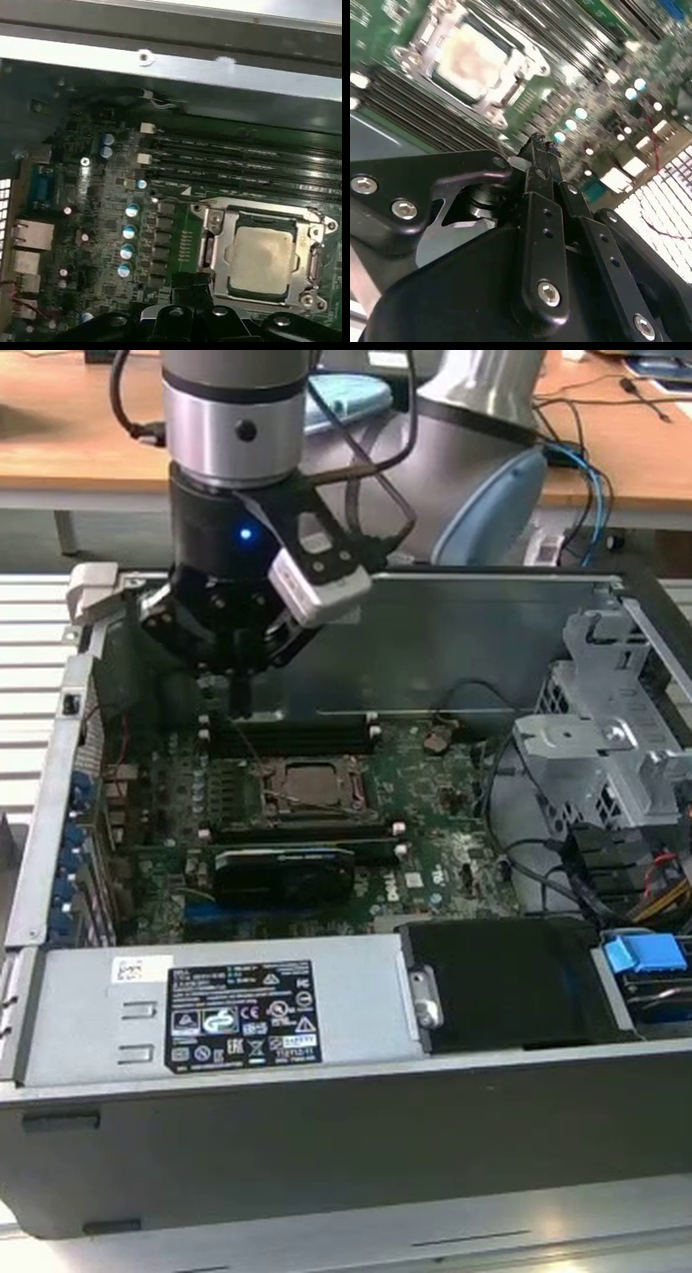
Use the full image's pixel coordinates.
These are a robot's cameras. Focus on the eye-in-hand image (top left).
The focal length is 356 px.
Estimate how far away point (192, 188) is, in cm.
24.8
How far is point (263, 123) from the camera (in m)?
0.239
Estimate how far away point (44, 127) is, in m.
0.185
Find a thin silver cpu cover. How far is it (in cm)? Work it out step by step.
Location: (261, 261)
Opposite edges: (224, 257), (293, 264)
Apparent span = √((293 − 224)² + (264 − 257)²) = 69 px
Actual span ≈ 4.7 cm
Depth = focal length × actual span ÷ apparent span = 356 × 4.7 ÷ 69 = 24.2 cm
